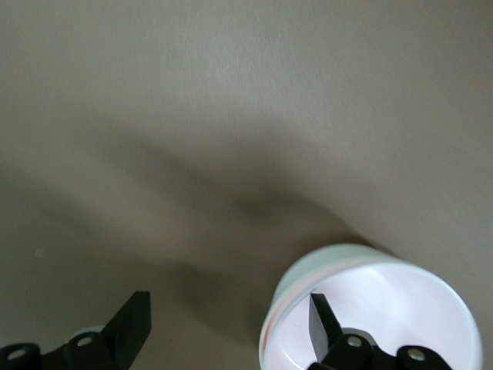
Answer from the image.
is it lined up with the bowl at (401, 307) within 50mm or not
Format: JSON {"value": false}
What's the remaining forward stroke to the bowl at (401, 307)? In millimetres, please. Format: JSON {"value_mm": 34}
